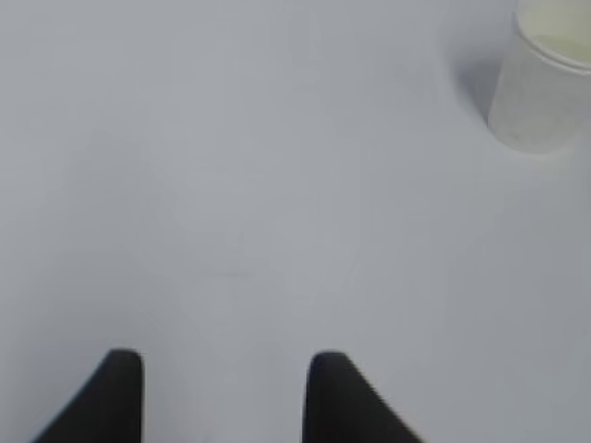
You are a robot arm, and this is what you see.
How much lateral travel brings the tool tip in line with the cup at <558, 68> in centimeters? right 19
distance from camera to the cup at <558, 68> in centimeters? 40
